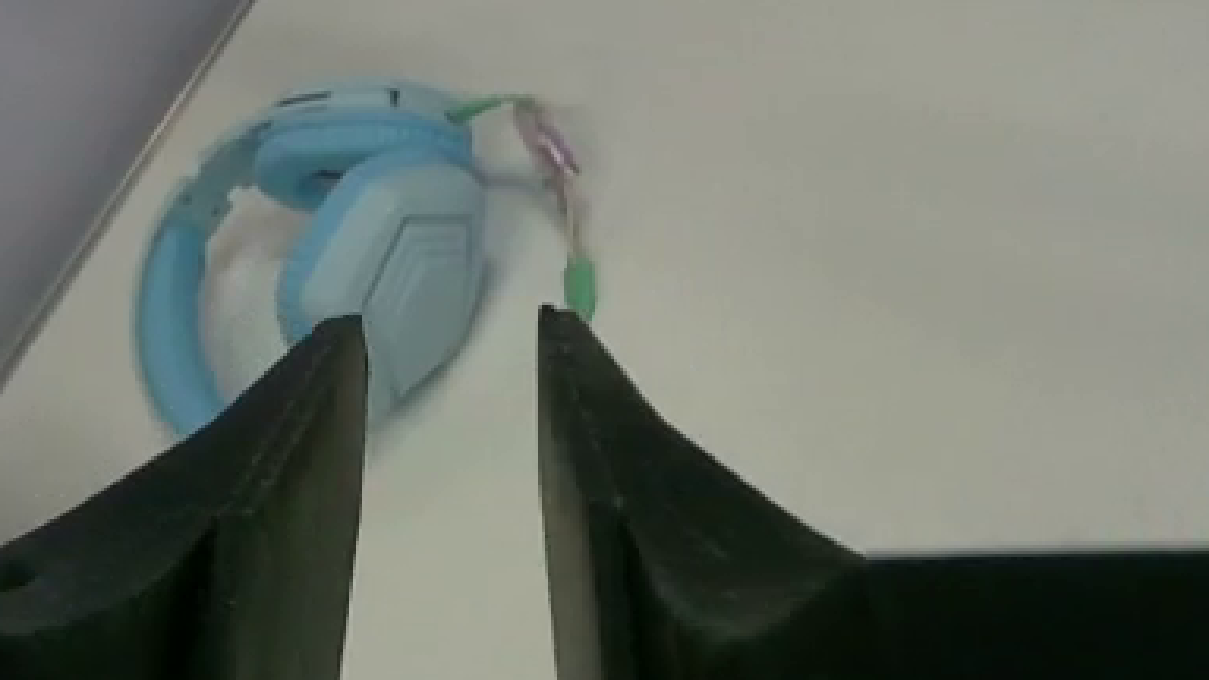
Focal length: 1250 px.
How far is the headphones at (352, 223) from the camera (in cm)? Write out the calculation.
Actual size: about 16.2 cm
Edges: (333, 86), (380, 414)
Size in the image = sqrt((380 - 333)^2 + (414 - 86)^2) = 331 px
Distance from the camera = focal length * actual size / size in the image = 1250 * 16.2 / 331 = 61.2 cm
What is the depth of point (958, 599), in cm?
3.3
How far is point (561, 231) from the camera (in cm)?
60.5
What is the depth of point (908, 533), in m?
0.443
